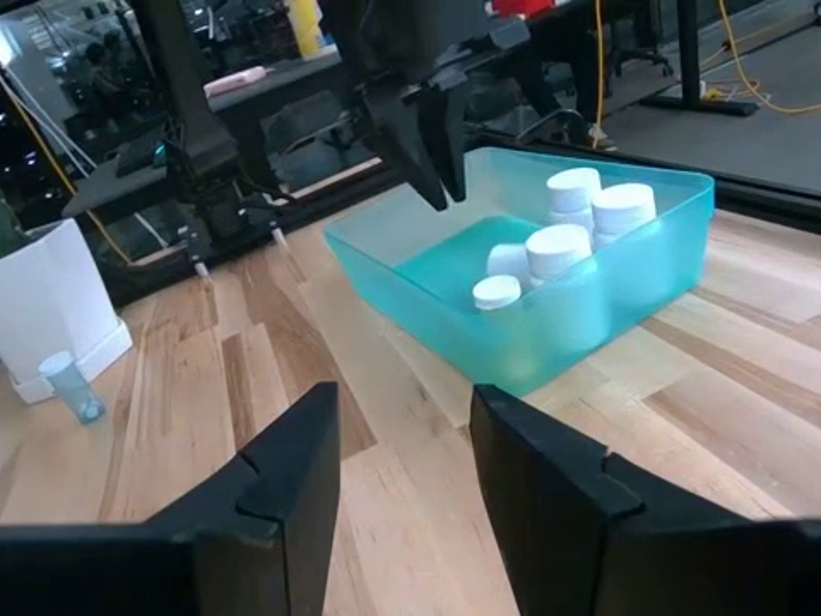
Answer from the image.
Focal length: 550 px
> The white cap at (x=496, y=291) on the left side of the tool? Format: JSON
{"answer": false}
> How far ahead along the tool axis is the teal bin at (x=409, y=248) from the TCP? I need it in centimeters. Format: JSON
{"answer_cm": 43.8}
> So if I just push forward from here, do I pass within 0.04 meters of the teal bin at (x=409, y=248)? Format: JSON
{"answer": false}
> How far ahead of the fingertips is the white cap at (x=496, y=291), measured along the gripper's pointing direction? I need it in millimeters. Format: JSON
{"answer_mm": 206}
